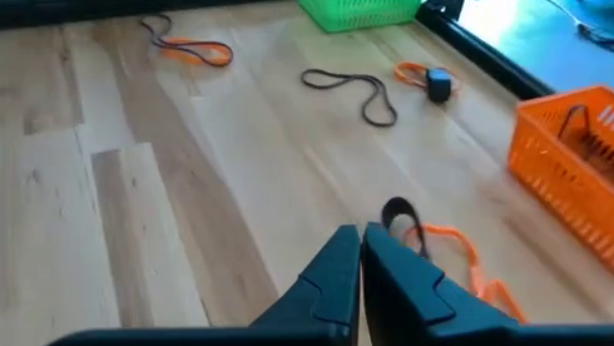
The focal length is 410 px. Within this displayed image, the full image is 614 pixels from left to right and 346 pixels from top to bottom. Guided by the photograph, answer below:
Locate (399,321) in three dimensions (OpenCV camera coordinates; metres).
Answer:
(0.016, 0.025, 0.069)

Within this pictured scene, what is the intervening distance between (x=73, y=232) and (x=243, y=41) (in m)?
0.275

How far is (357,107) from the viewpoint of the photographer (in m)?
0.387

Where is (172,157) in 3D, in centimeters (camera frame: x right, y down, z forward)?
(-10.5, -1.2, 32.4)

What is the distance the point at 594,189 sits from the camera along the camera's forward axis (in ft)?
0.872

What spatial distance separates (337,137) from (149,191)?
15.8cm

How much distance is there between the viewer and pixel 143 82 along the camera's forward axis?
389 mm

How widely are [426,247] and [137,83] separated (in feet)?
0.977

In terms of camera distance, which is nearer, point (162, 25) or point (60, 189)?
point (60, 189)

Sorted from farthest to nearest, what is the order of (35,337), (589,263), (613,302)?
(589,263) > (613,302) > (35,337)

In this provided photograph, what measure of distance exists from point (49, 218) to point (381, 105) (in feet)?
0.939

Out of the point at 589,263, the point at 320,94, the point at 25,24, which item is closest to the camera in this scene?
the point at 589,263

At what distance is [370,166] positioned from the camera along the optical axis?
0.332m

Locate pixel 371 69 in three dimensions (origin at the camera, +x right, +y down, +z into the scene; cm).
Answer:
(7.0, -11.2, 43.5)

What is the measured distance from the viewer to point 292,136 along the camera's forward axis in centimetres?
35.1

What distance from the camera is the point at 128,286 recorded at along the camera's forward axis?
0.247 metres

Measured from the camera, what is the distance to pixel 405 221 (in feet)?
0.961

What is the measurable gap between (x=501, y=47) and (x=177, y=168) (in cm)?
247.5

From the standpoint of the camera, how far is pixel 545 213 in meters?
0.310

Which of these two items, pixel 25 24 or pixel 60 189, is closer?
pixel 60 189

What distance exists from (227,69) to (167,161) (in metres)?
0.137

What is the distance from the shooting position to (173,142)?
33.5 cm
